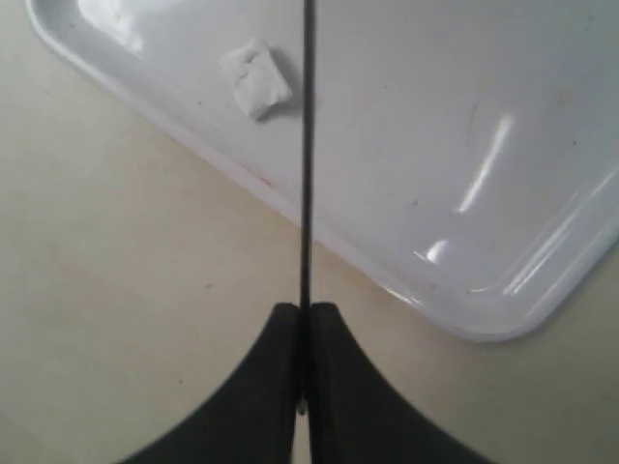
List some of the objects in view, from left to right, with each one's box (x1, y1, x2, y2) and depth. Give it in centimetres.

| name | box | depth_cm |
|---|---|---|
| white plastic tray | [27, 0, 619, 340] | 19.6 |
| crumpled white paper | [220, 39, 292, 120] | 20.2 |

